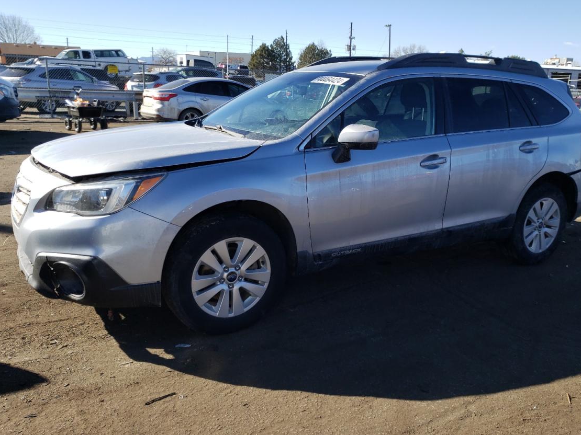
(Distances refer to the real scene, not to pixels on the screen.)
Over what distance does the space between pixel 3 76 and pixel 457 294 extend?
2031 centimetres

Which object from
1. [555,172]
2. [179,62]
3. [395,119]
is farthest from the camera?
[179,62]

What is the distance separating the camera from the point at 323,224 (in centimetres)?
381

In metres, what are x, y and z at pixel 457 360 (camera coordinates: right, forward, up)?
(1.11, 3.46, -0.95)

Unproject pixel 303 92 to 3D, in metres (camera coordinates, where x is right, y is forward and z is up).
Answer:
(0.11, 4.36, 1.04)

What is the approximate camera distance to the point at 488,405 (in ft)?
9.83

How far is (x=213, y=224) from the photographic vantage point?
3.40 metres

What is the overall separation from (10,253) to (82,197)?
230cm

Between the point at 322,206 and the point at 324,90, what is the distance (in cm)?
105

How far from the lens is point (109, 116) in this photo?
16.3 m

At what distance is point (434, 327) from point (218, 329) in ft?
5.24

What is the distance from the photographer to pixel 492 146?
4.56m

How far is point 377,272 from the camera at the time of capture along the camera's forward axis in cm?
490

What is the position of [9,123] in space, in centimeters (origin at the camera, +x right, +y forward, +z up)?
(-895, 1697, 300)

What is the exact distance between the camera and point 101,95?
18.1 meters

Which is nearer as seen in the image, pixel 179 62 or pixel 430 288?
pixel 430 288

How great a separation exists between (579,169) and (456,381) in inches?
120

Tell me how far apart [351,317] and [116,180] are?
197 cm

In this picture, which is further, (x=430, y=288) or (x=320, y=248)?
(x=430, y=288)

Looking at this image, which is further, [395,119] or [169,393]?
[395,119]

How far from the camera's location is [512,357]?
3515mm

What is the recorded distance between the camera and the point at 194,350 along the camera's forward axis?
3483mm

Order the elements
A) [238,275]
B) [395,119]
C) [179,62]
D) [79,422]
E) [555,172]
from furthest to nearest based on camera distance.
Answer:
[179,62] > [555,172] > [395,119] > [238,275] > [79,422]
